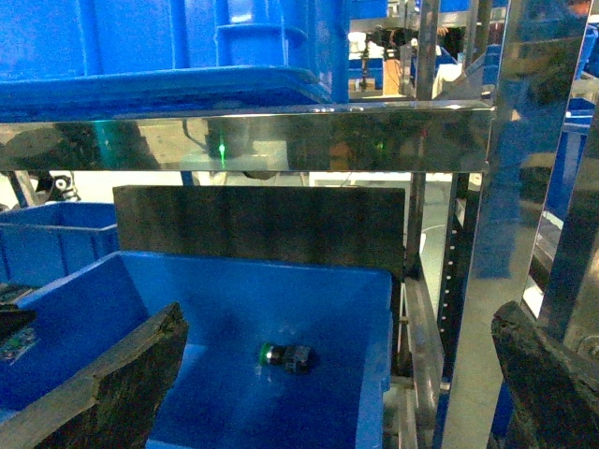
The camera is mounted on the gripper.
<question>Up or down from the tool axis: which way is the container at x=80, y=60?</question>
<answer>up</answer>
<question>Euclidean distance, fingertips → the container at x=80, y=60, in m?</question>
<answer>0.253</answer>
